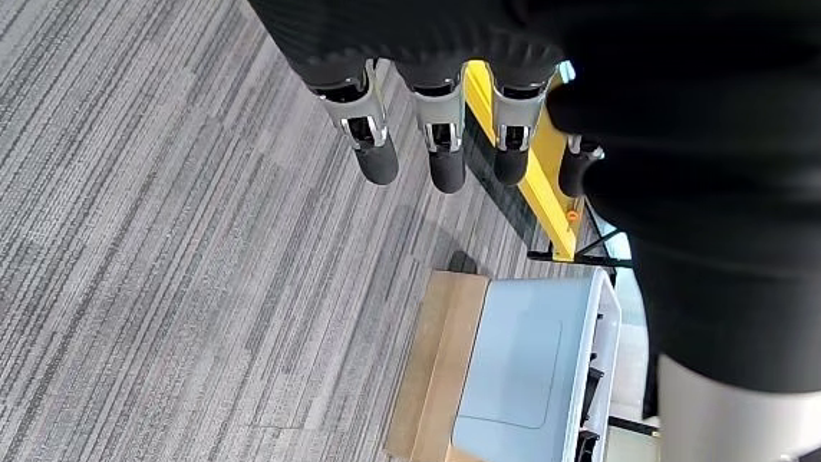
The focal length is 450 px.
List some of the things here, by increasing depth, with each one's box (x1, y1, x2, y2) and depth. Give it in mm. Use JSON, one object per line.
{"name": "black plastic part", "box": [355, 138, 399, 185], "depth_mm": 160}
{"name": "black plastic part", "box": [495, 149, 528, 187], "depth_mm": 176}
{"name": "black plastic part", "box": [428, 148, 465, 194], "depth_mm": 178}
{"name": "black plastic part", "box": [580, 367, 604, 426], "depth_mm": 989}

